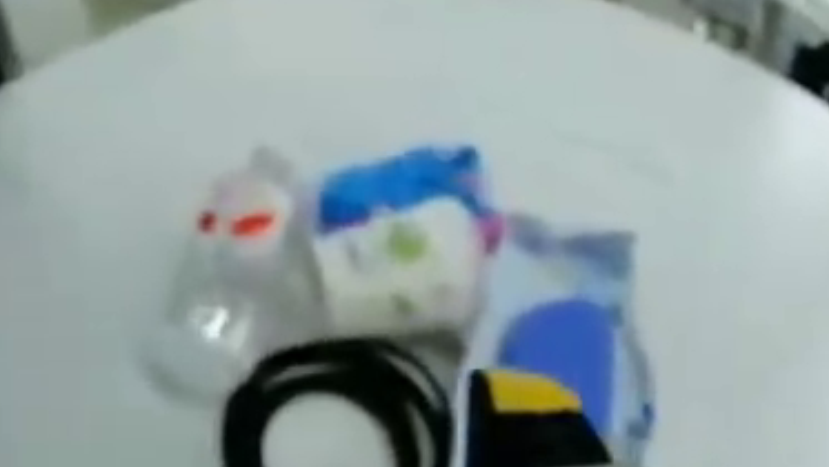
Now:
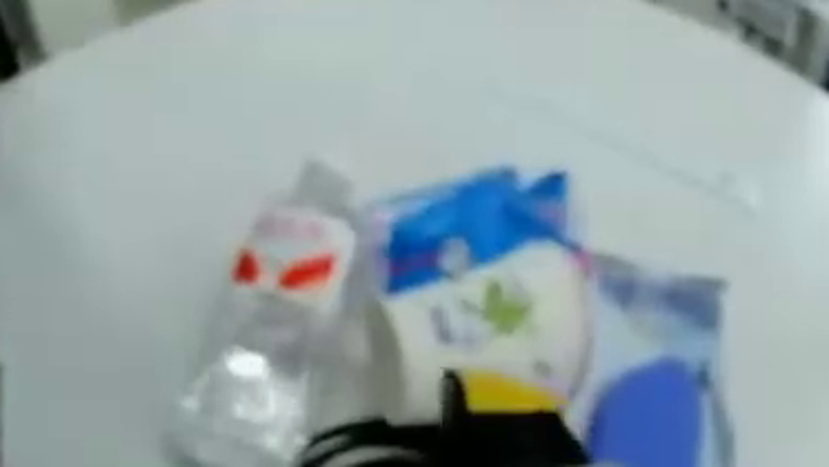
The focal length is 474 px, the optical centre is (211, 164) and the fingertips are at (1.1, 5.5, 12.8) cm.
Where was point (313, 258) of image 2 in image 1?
[258, 213]
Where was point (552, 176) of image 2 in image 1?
[465, 150]
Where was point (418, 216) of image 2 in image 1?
[346, 181]
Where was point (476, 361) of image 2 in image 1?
[384, 287]
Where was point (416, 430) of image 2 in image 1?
[342, 345]
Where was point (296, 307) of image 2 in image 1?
[244, 251]
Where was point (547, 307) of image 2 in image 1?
[440, 244]
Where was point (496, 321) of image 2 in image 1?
[398, 255]
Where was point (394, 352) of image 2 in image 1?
[320, 282]
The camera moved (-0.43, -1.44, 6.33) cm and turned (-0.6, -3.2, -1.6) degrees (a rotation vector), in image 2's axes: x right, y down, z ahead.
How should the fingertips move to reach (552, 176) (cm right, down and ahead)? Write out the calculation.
Match in image 1: (465, 150)
Lens distortion: too large to triangulate
Depth ≈ 22.4 cm
Right of the camera ≈ 19.8 cm
Down from the camera ≈ 0.7 cm
Offset = (right, down, depth) - fingertips = (19.8, 0.7, 22.4) - (1.1, 5.5, 12.8) = (18.7, -4.8, 9.6) cm
Between the fingers? no
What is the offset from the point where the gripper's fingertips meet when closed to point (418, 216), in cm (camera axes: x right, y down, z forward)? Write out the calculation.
Match in image 1: (346, 181)
Lens distortion: too large to triangulate
Depth ≈ 21.9 cm
Right of the camera ≈ 10.3 cm
Down from the camera ≈ 2.6 cm
Offset = (right, down, depth) - fingertips = (10.3, 2.6, 21.9) - (1.1, 5.5, 12.8) = (9.2, -2.9, 9.1) cm
Between the fingers? no
